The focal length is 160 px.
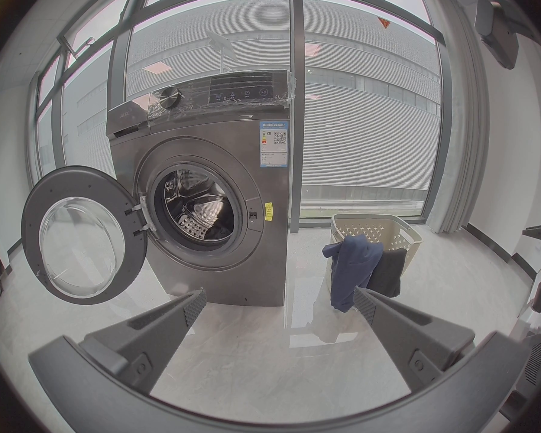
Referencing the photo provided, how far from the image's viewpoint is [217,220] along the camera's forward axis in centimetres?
78.4

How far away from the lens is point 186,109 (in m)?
0.303

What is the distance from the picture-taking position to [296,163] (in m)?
0.971

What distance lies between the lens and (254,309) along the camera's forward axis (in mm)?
641

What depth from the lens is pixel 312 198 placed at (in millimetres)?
1249

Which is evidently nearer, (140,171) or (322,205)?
(140,171)

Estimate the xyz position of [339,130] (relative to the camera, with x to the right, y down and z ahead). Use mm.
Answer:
(507, -631, 998)

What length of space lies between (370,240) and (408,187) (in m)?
0.990

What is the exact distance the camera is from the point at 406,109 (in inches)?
33.81

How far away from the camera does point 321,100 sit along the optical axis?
0.905 meters

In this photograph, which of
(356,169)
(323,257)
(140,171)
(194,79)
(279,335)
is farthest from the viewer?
(356,169)

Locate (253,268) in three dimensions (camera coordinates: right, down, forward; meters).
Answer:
(-0.059, 0.177, 0.526)

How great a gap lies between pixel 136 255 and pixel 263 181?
50.1cm

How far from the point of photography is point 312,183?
1188 mm

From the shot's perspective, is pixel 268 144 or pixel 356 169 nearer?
pixel 268 144

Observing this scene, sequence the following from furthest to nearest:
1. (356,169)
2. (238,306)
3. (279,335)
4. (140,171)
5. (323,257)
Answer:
(356,169), (323,257), (238,306), (279,335), (140,171)

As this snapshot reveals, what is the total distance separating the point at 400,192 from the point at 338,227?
107.3 cm

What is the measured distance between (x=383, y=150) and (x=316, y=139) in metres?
0.600

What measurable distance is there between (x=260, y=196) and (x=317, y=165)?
878mm

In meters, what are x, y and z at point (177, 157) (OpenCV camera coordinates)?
(-0.254, -0.159, 0.377)

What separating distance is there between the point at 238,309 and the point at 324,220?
36.95 inches

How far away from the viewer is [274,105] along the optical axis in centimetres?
30.2

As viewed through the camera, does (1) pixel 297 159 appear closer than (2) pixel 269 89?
No
